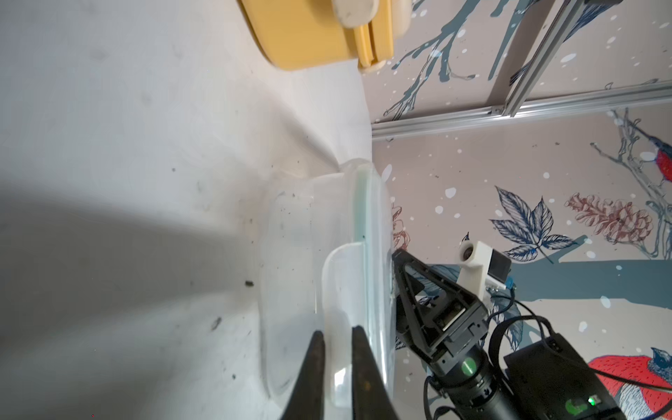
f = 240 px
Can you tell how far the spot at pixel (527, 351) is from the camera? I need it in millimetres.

237

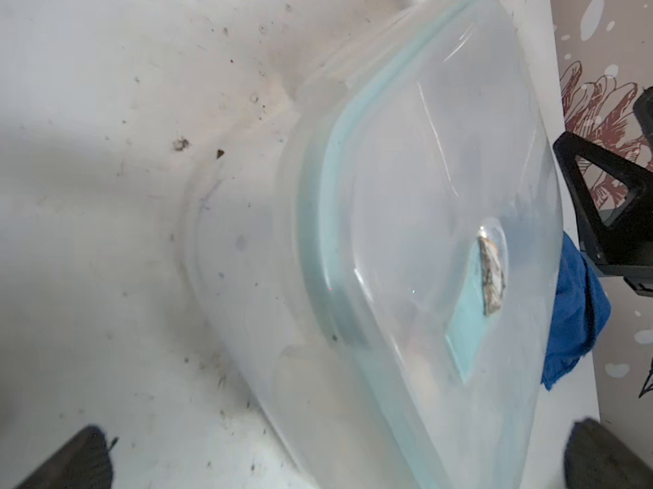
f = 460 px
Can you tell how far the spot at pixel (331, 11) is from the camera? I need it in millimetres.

213

